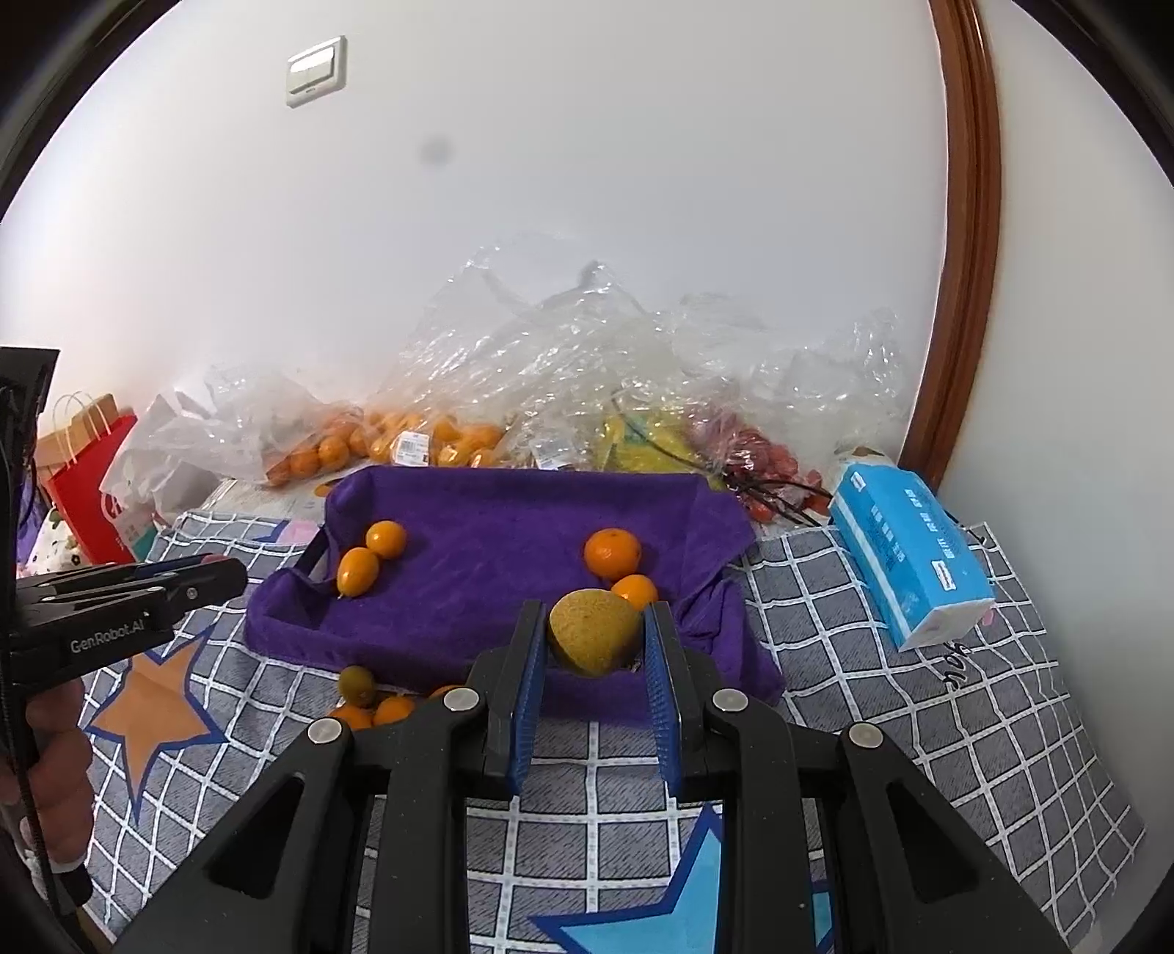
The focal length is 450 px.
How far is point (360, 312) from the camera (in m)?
0.470
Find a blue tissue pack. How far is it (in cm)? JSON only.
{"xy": [931, 591], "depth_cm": 23.9}
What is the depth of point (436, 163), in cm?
37.1
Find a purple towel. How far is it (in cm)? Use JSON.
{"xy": [495, 541], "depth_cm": 37.5}
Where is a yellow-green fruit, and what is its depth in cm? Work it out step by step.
Pixel: (593, 624)
Edges: (594, 588), (597, 676)
Apparent size = √((597 − 594)² + (676 − 588)²) = 88 px
Actual size ≈ 2.3 cm
Distance = focal length × actual size ÷ apparent size = 450 × 2.3 ÷ 88 = 11.8 cm
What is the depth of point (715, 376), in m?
0.419
